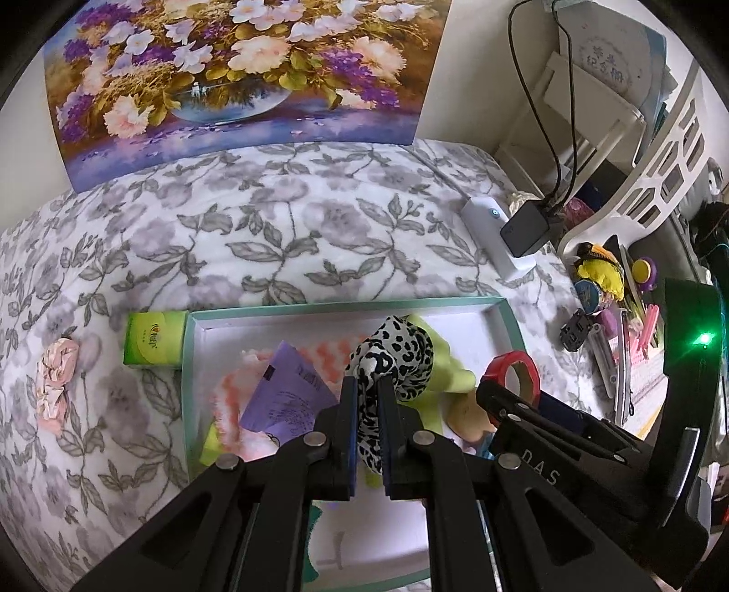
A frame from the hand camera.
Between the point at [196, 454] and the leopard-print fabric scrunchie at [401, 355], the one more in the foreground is the leopard-print fabric scrunchie at [401, 355].
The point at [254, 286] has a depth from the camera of 24 cm.
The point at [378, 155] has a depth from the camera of 37 cm.
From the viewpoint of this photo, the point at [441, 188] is 35 cm away.
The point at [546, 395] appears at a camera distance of 17 cm.
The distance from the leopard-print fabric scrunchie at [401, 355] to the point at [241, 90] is 38 cm.
